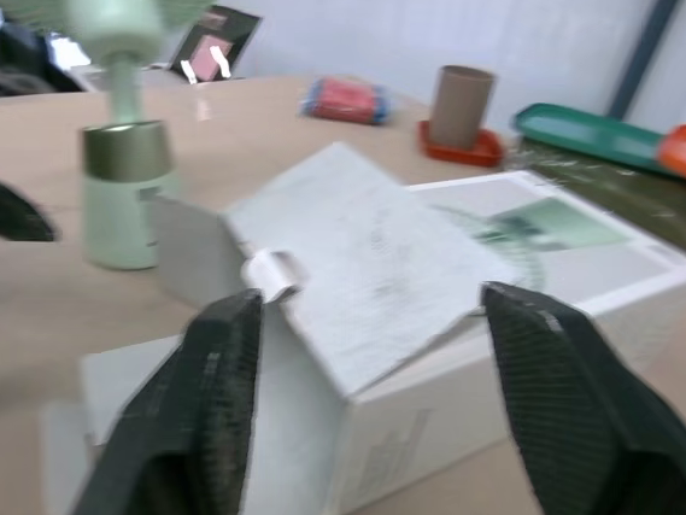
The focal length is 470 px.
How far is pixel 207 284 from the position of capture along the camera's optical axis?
30.6 centimetres

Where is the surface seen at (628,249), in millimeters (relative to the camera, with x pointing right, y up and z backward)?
(175, 5, -289)

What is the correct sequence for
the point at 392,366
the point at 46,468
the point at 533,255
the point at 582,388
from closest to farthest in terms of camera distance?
1. the point at 582,388
2. the point at 392,366
3. the point at 46,468
4. the point at 533,255

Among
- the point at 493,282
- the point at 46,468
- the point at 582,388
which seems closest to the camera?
the point at 582,388

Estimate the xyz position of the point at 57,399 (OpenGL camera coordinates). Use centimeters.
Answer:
(-15.1, -7.5, -24.3)

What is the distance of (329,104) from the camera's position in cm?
66.9

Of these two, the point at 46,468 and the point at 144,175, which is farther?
the point at 144,175

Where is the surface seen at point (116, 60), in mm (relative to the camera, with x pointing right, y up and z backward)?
(-141, 122, -288)

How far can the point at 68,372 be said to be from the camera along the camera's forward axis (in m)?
0.259

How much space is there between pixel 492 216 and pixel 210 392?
0.273 meters

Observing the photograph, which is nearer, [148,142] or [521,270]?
[521,270]

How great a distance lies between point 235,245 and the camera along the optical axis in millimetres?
278

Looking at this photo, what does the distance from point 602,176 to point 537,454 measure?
1.573ft

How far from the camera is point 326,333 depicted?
18.8 centimetres

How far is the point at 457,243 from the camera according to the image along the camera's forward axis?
203 mm

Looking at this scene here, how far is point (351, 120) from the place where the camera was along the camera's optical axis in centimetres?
68.2

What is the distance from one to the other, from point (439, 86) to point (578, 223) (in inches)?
13.71

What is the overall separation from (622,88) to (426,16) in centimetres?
38.8

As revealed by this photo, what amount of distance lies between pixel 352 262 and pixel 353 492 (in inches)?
3.96

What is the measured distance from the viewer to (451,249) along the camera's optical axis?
0.202 meters

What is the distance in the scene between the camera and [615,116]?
2.302 feet

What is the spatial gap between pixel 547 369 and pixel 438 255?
128 millimetres

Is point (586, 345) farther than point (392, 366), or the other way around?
point (392, 366)
